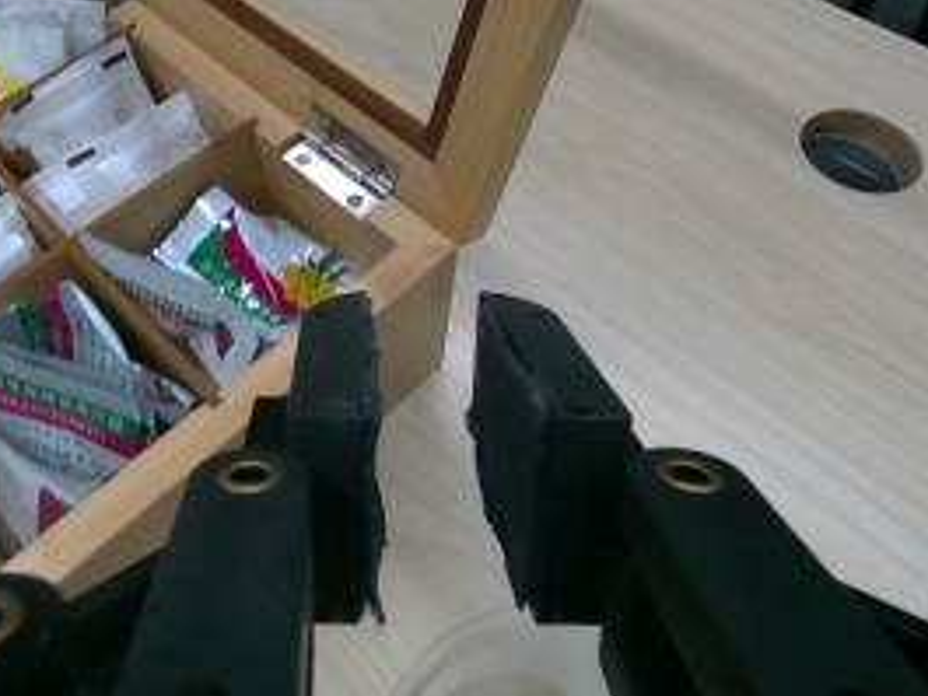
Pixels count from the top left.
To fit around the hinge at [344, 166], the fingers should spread 0.8 inches.
